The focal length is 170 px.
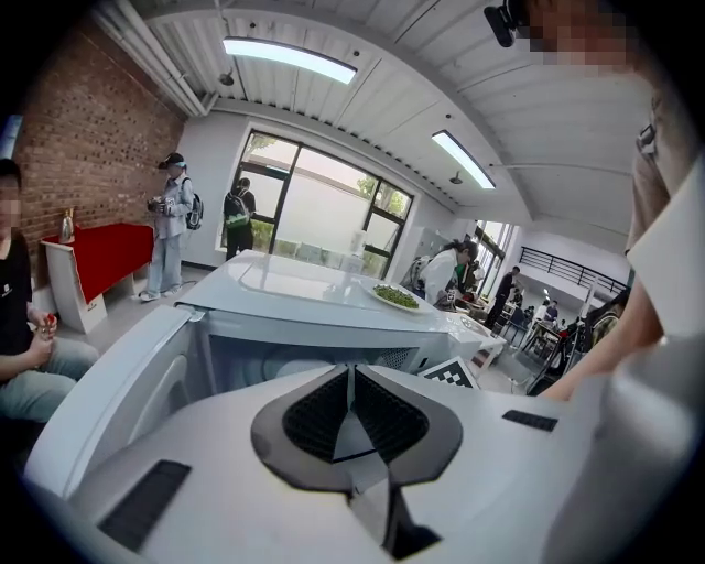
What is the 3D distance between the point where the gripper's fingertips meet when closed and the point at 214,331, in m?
0.14

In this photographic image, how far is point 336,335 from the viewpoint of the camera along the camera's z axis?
177 mm

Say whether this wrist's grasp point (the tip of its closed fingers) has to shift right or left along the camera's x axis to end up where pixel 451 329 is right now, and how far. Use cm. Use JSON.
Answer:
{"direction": "right", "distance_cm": 17.2}

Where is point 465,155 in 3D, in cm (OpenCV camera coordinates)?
(132.3, -153.0, 144.5)

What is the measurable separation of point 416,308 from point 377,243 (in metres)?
3.65

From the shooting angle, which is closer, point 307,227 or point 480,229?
point 307,227

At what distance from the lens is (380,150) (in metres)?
2.60

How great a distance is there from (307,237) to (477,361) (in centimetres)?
390.9

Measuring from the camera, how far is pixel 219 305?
0.13 metres

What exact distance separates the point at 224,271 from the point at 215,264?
3.24m

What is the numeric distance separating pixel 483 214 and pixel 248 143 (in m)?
4.99

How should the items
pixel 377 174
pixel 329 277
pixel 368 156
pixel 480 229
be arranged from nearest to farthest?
pixel 329 277 < pixel 368 156 < pixel 377 174 < pixel 480 229

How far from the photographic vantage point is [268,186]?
2594 mm

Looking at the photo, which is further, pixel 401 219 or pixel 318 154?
pixel 401 219

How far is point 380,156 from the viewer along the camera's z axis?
265.1 centimetres

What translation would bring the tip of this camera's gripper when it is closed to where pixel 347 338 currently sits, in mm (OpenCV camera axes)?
(-14, 7, 74)

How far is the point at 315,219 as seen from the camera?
10.197ft

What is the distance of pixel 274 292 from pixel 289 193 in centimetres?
327.7

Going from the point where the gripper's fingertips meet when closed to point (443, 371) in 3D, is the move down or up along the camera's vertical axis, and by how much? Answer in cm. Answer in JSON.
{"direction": "down", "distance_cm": 6.4}

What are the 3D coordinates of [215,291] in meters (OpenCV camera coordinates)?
(-0.146, 0.006, 0.148)

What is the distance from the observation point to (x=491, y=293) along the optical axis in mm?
5782

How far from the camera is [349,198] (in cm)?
317.8

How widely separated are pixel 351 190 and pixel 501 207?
10.490 feet

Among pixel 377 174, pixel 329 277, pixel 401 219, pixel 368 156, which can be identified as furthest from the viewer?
pixel 401 219

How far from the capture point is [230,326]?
13.3 centimetres

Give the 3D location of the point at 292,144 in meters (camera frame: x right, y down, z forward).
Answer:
(-1.112, -2.602, 2.439)
